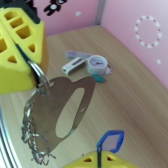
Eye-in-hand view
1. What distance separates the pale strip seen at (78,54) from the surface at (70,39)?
roughly 15.4 cm
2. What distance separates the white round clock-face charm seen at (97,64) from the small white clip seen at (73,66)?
roughly 10.3 cm
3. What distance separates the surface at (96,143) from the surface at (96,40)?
roughly 55.4 cm
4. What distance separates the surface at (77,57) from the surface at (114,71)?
roughly 17.8 cm
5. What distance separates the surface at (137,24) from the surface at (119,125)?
roughly 51.5 cm
